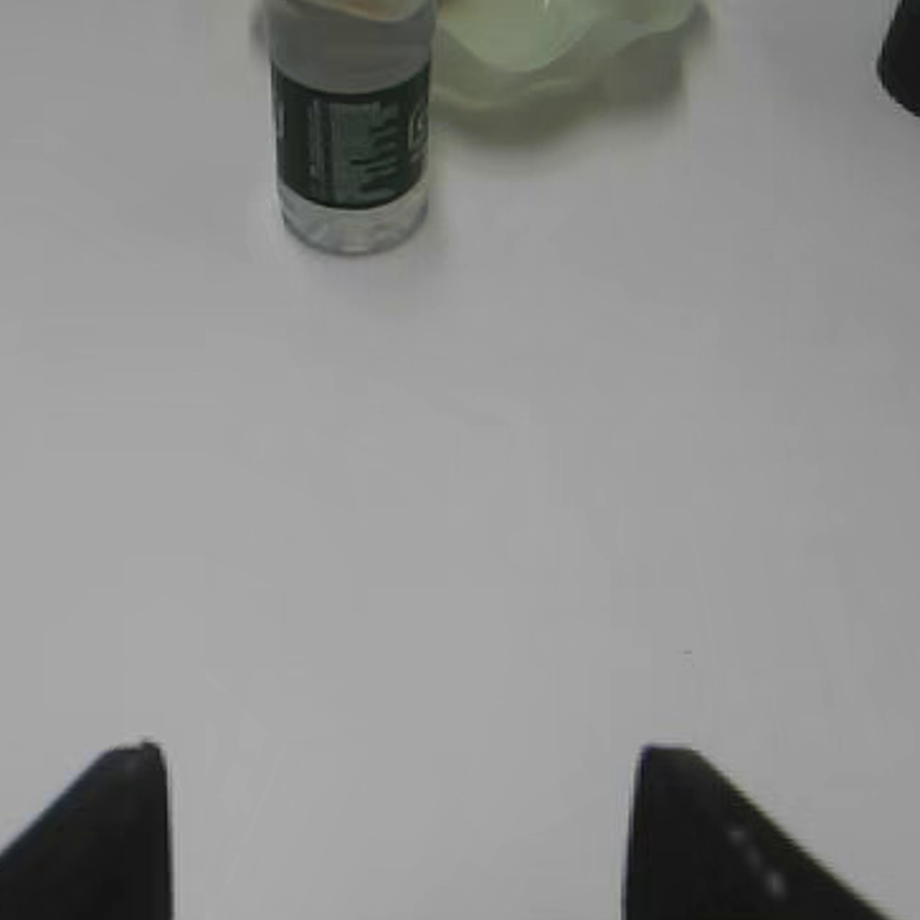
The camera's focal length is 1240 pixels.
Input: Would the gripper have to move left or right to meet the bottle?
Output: left
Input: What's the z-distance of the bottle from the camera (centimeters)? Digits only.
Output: 41
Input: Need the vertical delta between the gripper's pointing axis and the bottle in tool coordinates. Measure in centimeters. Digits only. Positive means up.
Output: 8
